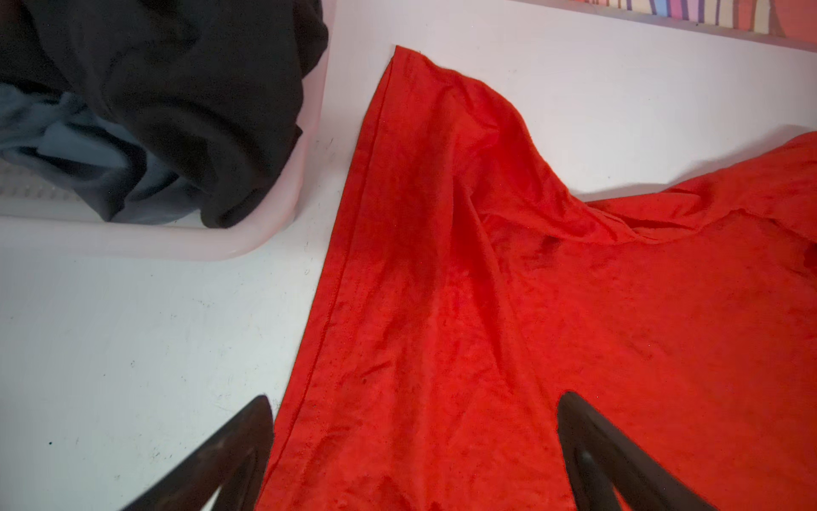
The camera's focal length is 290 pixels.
Question: How deep is the cloth at 498,295 relative to the fingertips, in the gripper's pointing direction?
Answer: 0.121 m

Question: Q: lateral offset of the cloth at 498,295 from the end effector's fingertips.
Answer: right by 0.070 m

